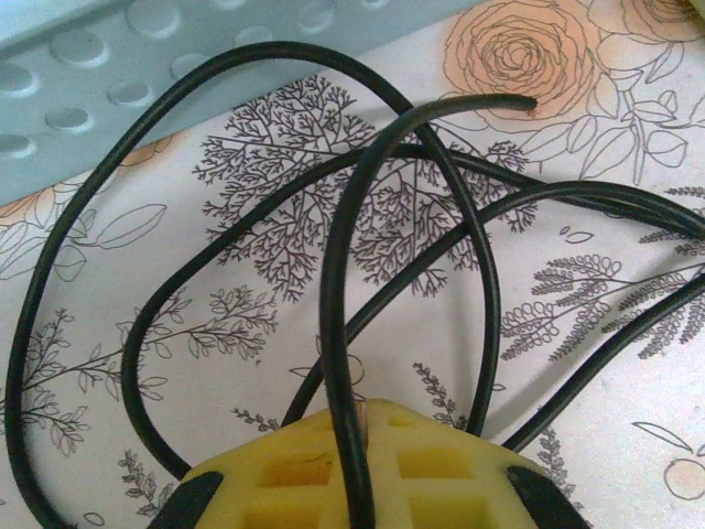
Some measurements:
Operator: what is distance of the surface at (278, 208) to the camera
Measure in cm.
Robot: 10.8
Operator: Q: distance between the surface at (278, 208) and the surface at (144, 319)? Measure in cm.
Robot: 4.2
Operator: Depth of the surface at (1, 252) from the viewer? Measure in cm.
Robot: 11.4
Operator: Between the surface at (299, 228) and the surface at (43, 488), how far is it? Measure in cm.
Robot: 8.6
